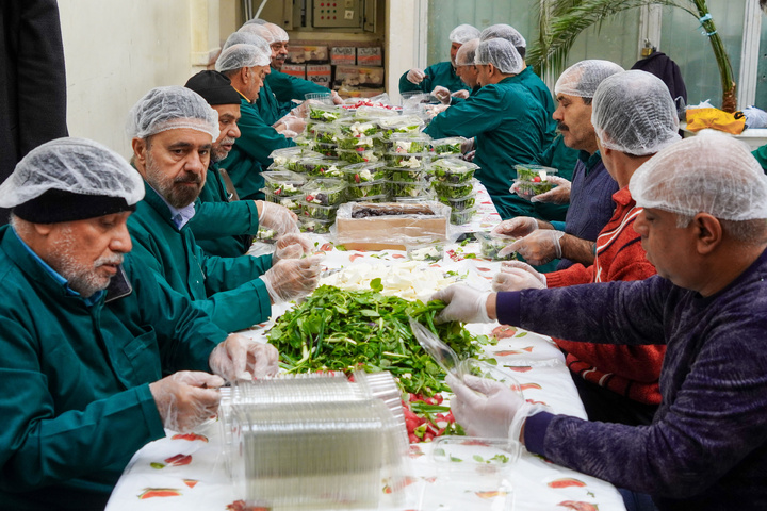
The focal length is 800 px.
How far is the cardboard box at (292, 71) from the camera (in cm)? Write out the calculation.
Opposite edges: (281, 71), (305, 71)
Physical size ≈ 32.9 cm
Size in pixels = 305 - 281 = 24 px
Distance from the camera = focal length * physical size / size in pixels = 800 * 32.9 / 24 = 1096.7 cm
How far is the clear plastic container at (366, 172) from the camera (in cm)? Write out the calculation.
Opposite edges: (343, 175), (384, 170)
Physical size ≈ 23.5 cm
Size in pixels = sqrt((384 - 343)^2 + (175 - 170)^2) = 41 px
Distance from the camera = focal length * physical size / size in pixels = 800 * 23.5 / 41 = 458.5 cm
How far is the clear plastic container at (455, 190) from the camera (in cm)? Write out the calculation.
Opposite edges: (433, 190), (473, 189)
Physical size ≈ 22.1 cm
Size in pixels = sqrt((473 - 433)^2 + (190 - 189)^2) = 40 px
Distance from the camera = focal length * physical size / size in pixels = 800 * 22.1 / 40 = 442.0 cm
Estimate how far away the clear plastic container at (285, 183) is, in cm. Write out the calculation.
Opposite edges: (264, 181), (307, 180)
Physical size ≈ 23.6 cm
Size in pixels = sqrt((307 - 264)^2 + (181 - 180)^2) = 43 px
Distance from the camera = focal length * physical size / size in pixels = 800 * 23.6 / 43 = 439.1 cm
